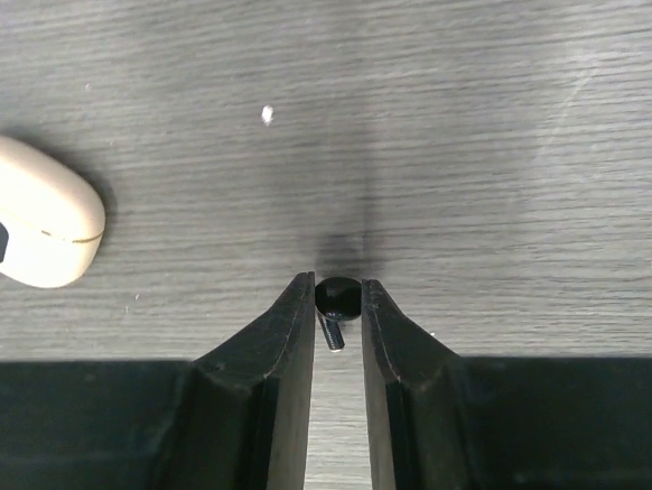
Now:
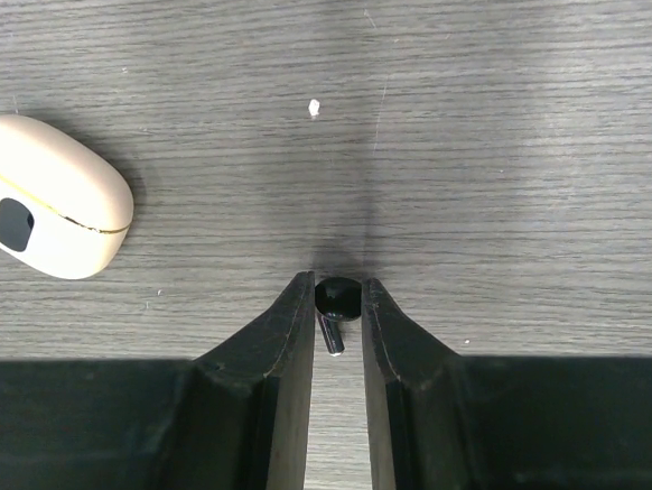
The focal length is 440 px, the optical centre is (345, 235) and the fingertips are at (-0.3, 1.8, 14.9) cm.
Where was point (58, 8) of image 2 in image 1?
[22, 30]
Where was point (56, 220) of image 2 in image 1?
[32, 233]
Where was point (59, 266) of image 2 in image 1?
[37, 276]
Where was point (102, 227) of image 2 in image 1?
[75, 236]
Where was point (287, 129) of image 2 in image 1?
[244, 136]
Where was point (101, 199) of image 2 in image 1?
[73, 210]
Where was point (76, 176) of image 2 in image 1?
[46, 190]
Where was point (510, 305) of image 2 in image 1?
[506, 298]
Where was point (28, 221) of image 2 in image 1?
[3, 235]
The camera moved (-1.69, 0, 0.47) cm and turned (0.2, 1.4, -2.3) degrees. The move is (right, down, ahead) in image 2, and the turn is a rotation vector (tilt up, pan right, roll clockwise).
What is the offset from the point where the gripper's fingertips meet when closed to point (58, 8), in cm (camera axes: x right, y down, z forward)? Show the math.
Same point in image 1: (22, 30)
Lens distortion: small
Corrected for the turn = (22, 30) rotated by (-0.2, -1.4, 2.3) degrees = (14, 15)
Disparity in x = 14 - 58 = -44 px
Pixels from centre = 14 - 345 = -331 px
Depth = (focal length × move right - pixels from centre × move ahead) / disparity = (440 × (-1.69) - (-331) × 0.47) / (-44) = (-743.6 - (-155.57)) / (-44) = -588.03 / (-44) = 13.4 cm
Right of the camera ≈ -8.9 cm
Down from the camera ≈ -7.0 cm
From the fingertips = (right, down, depth) - fingertips = (-8.9, -7.0, 13.4) - (-0.3, 1.8, 14.9) = (-8.6, -8.8, -1.5) cm
Between the fingers? no
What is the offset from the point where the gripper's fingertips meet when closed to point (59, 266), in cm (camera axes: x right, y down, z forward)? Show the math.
Same point in image 1: (37, 276)
Lens distortion: small
Corrected for the turn = (37, 276) rotated by (-0.2, -1.4, 2.3) degrees = (19, 265)
Disparity in x = 19 - 59 = -40 px
Pixels from centre = 19 - 345 = -326 px
Depth = (focal length × move right - pixels from centre × move ahead) / disparity = (440 × (-1.69) - (-326) × 0.47) / (-40) = (-743.6 - (-153.22)) / (-40) = -590.38 / (-40) = 14.8 cm
Right of the camera = (x - centre x) × depth / focal length = (59 - 345) × 14.8 / 440 = -9.6 cm
Down from the camera = (y - centre y) × depth / focal length = (266 - 235) × 14.8 / 440 = 1.0 cm
From the fingertips = (right, down, depth) - fingertips = (-9.6, 1.0, 14.8) - (-0.3, 1.8, 14.9) = (-9.3, -0.8, -0.1) cm
Between the fingers? no
